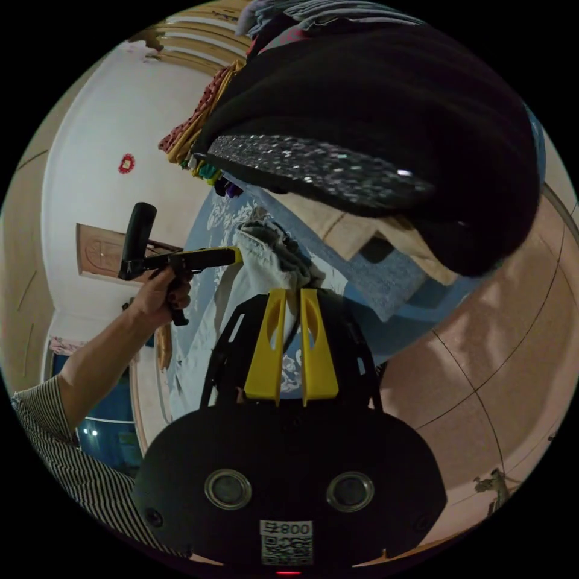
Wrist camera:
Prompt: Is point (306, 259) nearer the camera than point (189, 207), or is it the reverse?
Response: point (306, 259)

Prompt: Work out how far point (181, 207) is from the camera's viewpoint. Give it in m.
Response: 2.39m

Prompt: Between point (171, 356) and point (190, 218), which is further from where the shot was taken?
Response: point (190, 218)

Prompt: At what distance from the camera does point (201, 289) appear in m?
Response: 0.70m

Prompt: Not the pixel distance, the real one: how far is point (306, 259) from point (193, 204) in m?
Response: 3.23m

